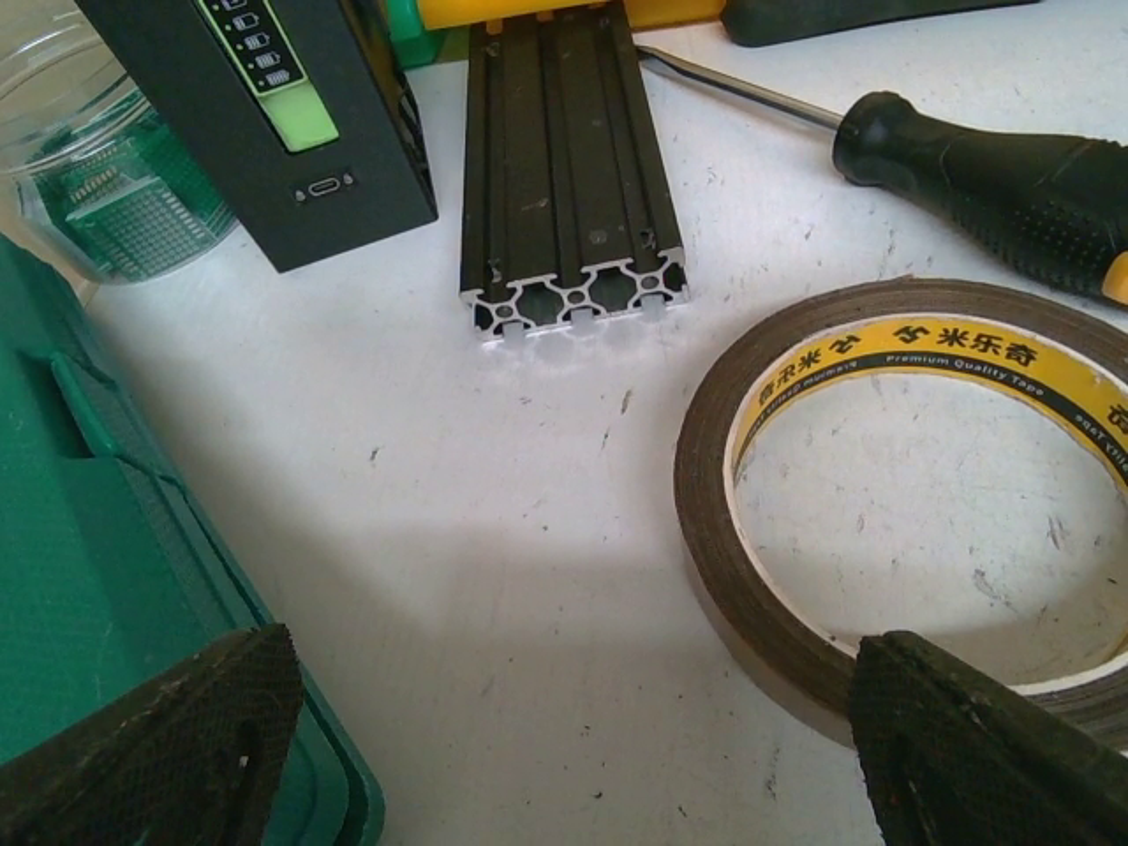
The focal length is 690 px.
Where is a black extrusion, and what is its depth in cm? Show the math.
Location: (561, 177)
Edges: (464, 187), (657, 148)
Size in the image = sqrt((657 - 464)^2 + (187 - 148)^2) = 197 px
Real size ≈ 5.8 cm
Distance = focal length * real size / size in the image = 690 * 5.8 / 197 = 20.3 cm
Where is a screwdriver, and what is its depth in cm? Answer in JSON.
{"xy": [1005, 196], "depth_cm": 15.7}
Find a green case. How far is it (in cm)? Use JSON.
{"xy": [106, 601], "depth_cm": 11.6}
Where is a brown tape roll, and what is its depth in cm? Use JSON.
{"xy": [917, 512], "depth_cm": 14.3}
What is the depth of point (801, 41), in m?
0.245
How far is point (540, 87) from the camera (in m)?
0.231
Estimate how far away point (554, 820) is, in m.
0.126
